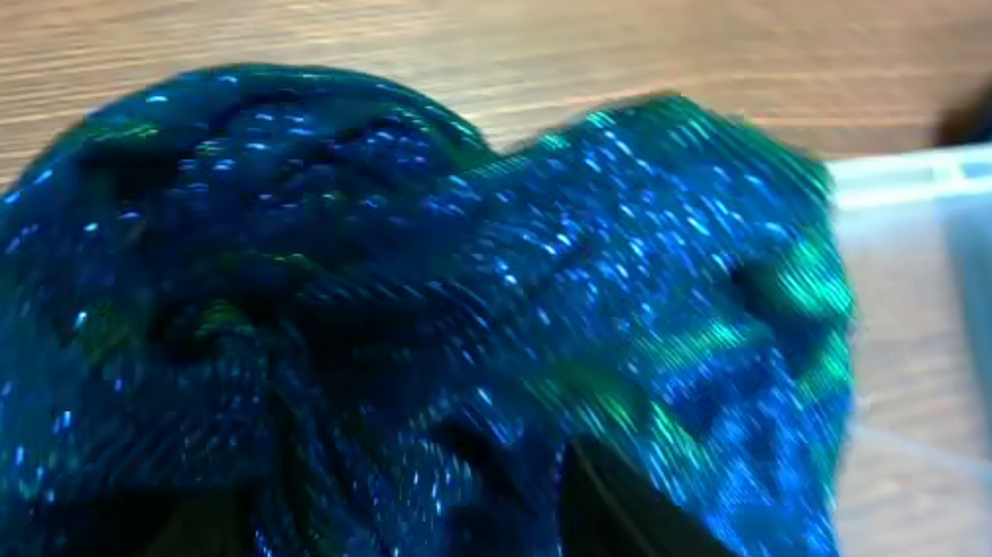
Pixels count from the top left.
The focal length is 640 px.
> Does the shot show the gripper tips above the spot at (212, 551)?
yes
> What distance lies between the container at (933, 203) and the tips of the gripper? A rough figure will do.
31 cm
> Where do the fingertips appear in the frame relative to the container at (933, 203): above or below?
below
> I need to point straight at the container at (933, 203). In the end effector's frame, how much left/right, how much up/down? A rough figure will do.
24 cm right and 4 cm down
